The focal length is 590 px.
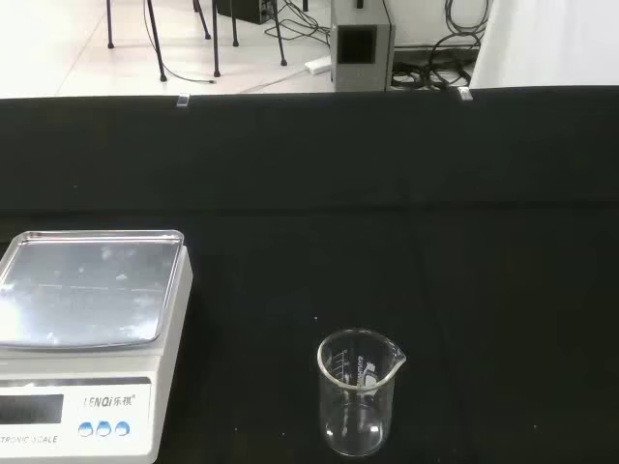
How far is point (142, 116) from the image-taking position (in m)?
0.974

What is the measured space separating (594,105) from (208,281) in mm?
721

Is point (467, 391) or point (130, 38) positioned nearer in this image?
point (467, 391)

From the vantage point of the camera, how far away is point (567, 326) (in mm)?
642

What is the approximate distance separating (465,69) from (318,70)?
0.601m

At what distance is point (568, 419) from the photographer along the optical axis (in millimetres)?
559

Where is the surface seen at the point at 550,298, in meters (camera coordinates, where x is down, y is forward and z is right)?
(0.074, 0.674, 0.270)

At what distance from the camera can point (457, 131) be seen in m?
0.939

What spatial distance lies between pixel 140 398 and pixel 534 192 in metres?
0.581

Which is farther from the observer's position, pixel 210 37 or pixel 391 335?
pixel 210 37

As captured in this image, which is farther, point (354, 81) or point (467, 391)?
point (354, 81)

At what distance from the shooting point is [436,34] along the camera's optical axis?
2.396 metres

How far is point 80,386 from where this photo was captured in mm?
533

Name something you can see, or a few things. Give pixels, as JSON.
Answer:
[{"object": "small clear glass beaker", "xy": [358, 391]}]

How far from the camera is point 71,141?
3.012 ft

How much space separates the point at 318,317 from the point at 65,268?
0.900 ft

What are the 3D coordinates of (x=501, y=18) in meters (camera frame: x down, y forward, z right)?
(-0.631, 1.752, 0.555)

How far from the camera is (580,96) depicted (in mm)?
1025
